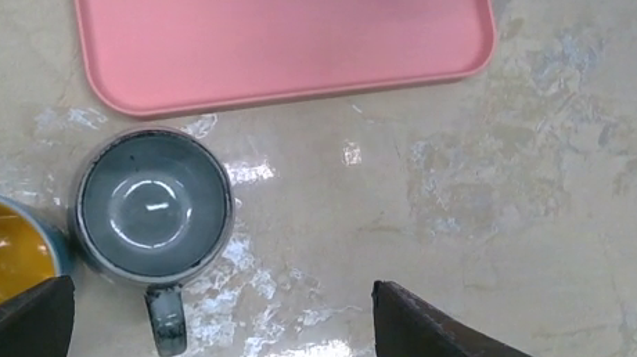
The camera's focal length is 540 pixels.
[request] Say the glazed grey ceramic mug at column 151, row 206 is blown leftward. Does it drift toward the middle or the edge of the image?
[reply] the edge
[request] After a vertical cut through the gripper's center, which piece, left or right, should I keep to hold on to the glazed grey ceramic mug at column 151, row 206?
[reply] left
